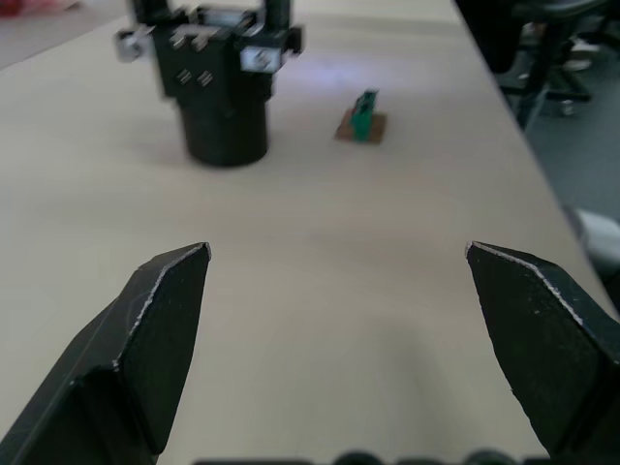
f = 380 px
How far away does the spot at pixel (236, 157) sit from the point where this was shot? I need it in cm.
The camera is 20.6 centimetres from the spot at pixel (236, 157).
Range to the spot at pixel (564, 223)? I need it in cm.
The camera is 17.5 centimetres from the spot at pixel (564, 223).
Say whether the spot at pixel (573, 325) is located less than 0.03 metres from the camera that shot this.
No
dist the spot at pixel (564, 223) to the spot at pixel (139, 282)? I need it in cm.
Somewhere around 18.3 centimetres.
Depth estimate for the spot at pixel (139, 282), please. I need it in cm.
7.1 centimetres from the camera.
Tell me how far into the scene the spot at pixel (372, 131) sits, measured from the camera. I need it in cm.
I'd say 24.0 centimetres.
